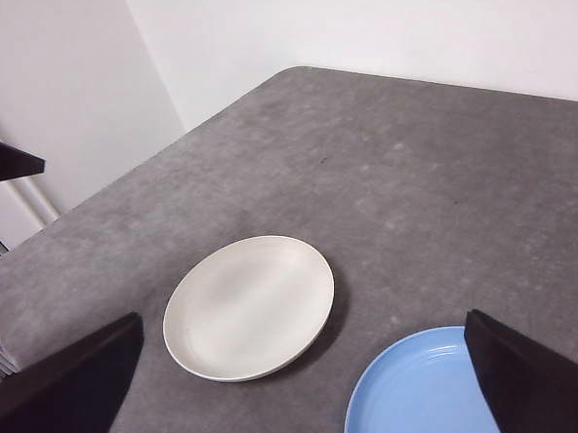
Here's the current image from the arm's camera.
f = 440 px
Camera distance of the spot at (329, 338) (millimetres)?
Around 467 millimetres.
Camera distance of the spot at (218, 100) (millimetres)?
Around 1314 millimetres.
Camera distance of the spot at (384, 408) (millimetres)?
Around 390 millimetres.
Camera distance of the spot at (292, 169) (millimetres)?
Around 720 millimetres.
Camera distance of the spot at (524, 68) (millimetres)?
Around 697 millimetres.
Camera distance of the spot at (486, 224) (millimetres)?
Around 526 millimetres.
